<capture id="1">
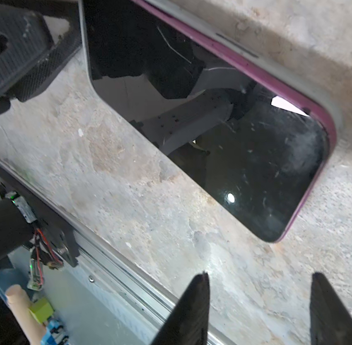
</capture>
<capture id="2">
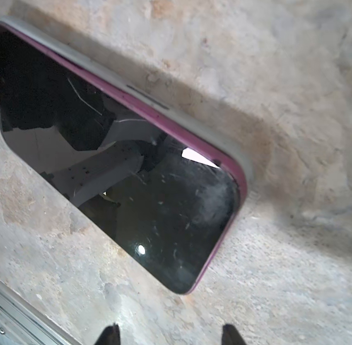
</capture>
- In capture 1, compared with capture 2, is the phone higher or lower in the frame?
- Higher.
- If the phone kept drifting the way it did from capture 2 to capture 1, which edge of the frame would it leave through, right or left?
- Right.
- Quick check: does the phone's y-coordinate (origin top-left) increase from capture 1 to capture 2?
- Yes.
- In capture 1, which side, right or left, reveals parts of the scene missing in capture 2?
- Left.
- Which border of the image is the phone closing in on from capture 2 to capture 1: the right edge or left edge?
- Right edge.
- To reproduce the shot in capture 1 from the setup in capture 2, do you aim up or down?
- Down.
